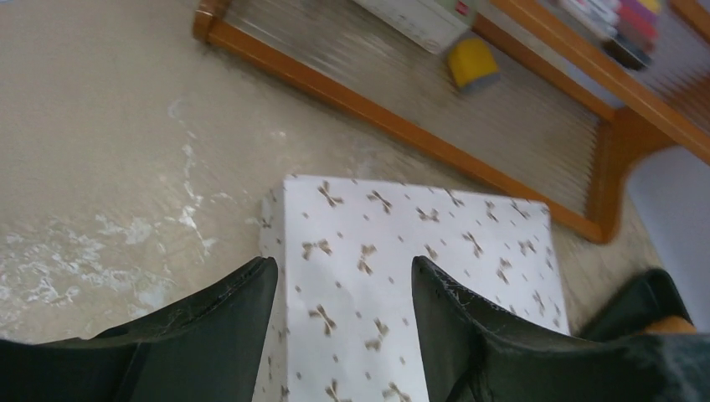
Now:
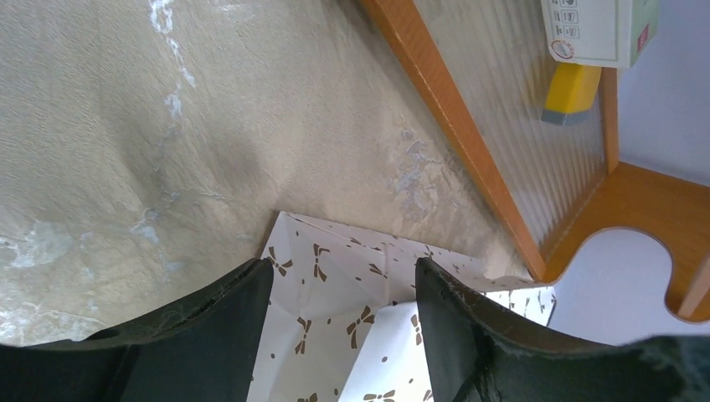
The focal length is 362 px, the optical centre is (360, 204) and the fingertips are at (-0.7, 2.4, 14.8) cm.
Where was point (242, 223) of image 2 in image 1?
[246, 211]
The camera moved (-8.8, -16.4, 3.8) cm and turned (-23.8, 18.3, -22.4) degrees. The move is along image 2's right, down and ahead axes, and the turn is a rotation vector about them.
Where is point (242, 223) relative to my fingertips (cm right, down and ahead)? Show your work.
Match in image 1: (246, 211)
Lens distortion: small
Corrected for the turn = (246, 211) rotated by (23.8, -18.3, 22.4) degrees = (119, -47)
Disparity in y = -47 - 223 = -270 px
Pixels from centre = -47 - 204 = -251 px
Depth = (focal length × move down - pixels from centre × move ahead) / disparity = (362 × (-16.4) - (-251) × 3.8) / (-270) = (-5936.8 - (-953.8)) / (-270) = -4983 / (-270) = 18.5 cm
Right of the camera = (x - centre x) × depth / focal length = (242 - 360) × 18.5 / 362 = -6.0 cm
Down from the camera = (y - centre y) × depth / focal length = (223 - 204) × 18.5 / 362 = 1.0 cm
Offset = (right, down, depth) - fingertips = (-6.0, 1.0, 18.5) - (-0.7, 2.4, 14.8) = (-5.3, -1.4, 3.7) cm
If I closed now, would that point be between the fingertips? no
